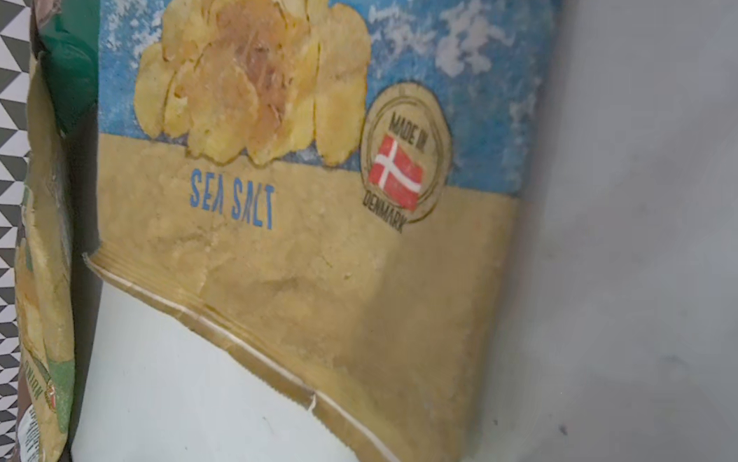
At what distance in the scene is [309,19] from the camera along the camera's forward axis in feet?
0.422

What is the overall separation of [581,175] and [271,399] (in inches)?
4.34

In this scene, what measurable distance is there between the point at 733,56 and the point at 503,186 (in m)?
0.036

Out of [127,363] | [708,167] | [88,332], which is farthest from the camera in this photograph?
[88,332]

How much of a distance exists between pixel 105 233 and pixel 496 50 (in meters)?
0.191

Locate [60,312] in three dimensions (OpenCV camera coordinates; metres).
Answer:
(-0.199, 0.050, 0.291)

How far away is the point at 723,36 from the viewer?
69 millimetres

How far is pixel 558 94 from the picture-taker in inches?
3.34

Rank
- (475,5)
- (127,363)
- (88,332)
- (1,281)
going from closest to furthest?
(475,5), (127,363), (88,332), (1,281)

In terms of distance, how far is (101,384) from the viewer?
0.277 meters

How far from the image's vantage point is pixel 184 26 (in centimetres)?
17.1

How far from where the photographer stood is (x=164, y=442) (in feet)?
0.687

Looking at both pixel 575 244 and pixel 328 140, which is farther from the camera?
pixel 328 140

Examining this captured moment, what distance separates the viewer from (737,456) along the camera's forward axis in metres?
0.066

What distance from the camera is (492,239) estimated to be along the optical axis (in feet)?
0.302

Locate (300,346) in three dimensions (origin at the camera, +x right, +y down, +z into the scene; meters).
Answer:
(-0.019, 0.031, 0.130)

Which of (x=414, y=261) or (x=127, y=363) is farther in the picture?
(x=127, y=363)

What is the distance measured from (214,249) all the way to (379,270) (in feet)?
0.239

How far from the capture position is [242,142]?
0.485ft

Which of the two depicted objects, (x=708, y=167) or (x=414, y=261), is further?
(x=414, y=261)

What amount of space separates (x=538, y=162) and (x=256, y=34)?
0.098m

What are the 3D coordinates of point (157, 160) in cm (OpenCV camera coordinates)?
(-8.3, -2.5, 18.4)

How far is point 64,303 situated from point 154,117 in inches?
6.95
